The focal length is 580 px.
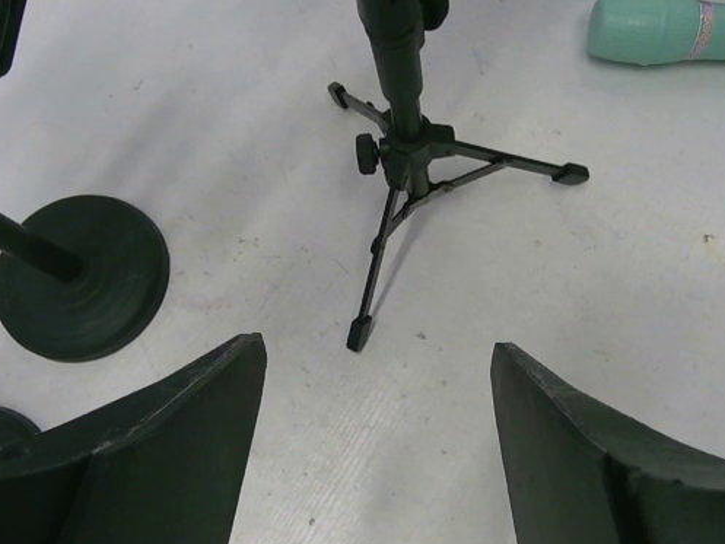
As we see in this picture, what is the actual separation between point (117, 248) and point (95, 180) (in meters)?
0.066

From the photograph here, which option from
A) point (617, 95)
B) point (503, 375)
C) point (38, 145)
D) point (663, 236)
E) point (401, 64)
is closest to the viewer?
point (503, 375)

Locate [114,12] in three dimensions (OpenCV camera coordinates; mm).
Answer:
(-188, -197, 448)

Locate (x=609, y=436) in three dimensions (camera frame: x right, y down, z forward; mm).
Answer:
(37, 24, 82)

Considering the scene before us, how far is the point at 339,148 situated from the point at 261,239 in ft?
0.268

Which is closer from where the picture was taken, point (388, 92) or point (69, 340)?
point (388, 92)

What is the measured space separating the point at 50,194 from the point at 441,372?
11.48 inches

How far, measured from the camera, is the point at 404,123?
10.78 inches

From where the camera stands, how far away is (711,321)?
0.332 metres

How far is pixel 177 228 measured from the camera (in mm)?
386

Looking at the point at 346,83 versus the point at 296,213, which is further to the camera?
the point at 346,83

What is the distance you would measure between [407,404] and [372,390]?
0.022 meters

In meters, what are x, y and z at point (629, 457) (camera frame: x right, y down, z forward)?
(0.035, 0.024, 0.072)

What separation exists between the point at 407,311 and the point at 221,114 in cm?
19.4

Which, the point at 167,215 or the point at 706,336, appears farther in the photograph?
the point at 167,215

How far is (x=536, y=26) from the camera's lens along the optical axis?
407 millimetres

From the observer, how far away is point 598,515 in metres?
0.068

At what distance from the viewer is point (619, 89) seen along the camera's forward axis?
1.262 feet

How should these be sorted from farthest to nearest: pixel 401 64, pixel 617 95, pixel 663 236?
pixel 617 95 > pixel 663 236 > pixel 401 64

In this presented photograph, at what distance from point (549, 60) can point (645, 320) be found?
7.54 inches

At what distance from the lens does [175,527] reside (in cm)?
9.5

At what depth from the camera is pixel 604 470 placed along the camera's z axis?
2.68 inches

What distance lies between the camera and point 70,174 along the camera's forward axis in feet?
1.337
